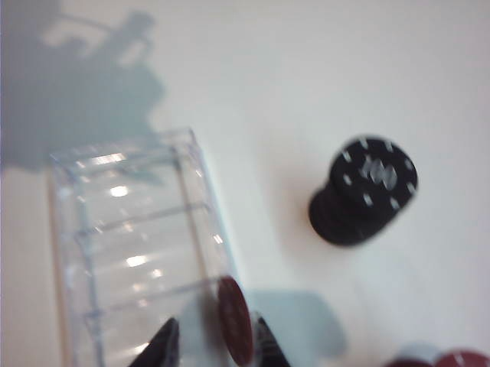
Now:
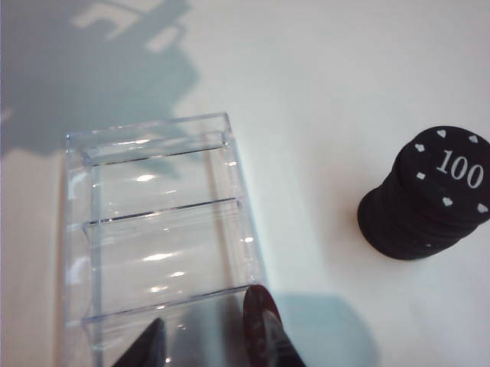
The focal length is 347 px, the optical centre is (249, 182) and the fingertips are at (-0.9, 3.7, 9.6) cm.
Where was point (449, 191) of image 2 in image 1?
[370, 194]
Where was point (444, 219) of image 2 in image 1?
[368, 215]
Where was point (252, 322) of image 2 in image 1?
[224, 307]
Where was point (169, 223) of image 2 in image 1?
[149, 227]
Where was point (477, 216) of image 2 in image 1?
[392, 211]
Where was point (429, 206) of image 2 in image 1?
[356, 206]
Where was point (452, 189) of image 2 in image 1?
[372, 192]
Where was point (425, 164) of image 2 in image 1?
[351, 172]
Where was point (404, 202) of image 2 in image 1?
[338, 203]
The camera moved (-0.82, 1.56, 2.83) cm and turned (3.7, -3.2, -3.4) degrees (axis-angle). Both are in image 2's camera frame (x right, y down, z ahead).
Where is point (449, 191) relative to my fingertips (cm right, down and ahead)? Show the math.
Same point in image 1: (370, 194)
Lens distortion: small
Without the rotation = (370, 194) rotated by (-3.7, 3.2, 3.4) degrees = (391, 225)
Shift in x = 391 − 449 = -58 px
Pixels from centre = 391 − 249 = 142 px
Depth = (focal length × move right − pixels from centre × move ahead) ÷ shift = (347 × (-0.82) − 142 × 2.83) ÷ (-58) = (-284.54 − 401.86) ÷ (-58) = -686.4 ÷ (-58) = 11.8 cm
Right of the camera = (x − centre x) × depth ÷ focal length = (449 − 249) × 11.8 ÷ 347 = 6.8 cm
Down from the camera = (y − centre y) × depth ÷ focal length = (191 − 182) × 11.8 ÷ 347 = 0.3 cm
From the fingertips = (right, down, depth) − fingertips = (6.8, 0.3, 11.8) − (-0.9, 3.7, 9.6) = (7.7, -3.4, 2.2) cm
Would closing now pinch that exact spot? no
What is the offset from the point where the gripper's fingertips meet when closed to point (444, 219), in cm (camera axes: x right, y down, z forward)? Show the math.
Same point in image 1: (368, 215)
Lens distortion: small
Without the rotation = (368, 215) rotated by (-3.7, 3.2, 3.4) degrees = (388, 247)
Shift in x = 388 − 444 = -56 px
Pixels from centre = 388 − 249 = 139 px
Depth = (focal length × move right − pixels from centre × move ahead) ÷ shift = (347 × (-0.82) − 139 × 2.83) ÷ (-56) = (-284.54 − 393.37) ÷ (-56) = -677.91 ÷ (-56) = 12.1 cm
Right of the camera = (x − centre x) × depth ÷ focal length = (444 − 249) × 12.1 ÷ 347 = 6.8 cm
Down from the camera = (y − centre y) × depth ÷ focal length = (219 − 182) × 12.1 ÷ 347 = 1.3 cm
From the fingertips = (right, down, depth) − fingertips = (6.8, 1.3, 12.1) − (-0.9, 3.7, 9.6) = (7.7, -2.4, 2.5) cm
Would closing now pinch that exact spot? no
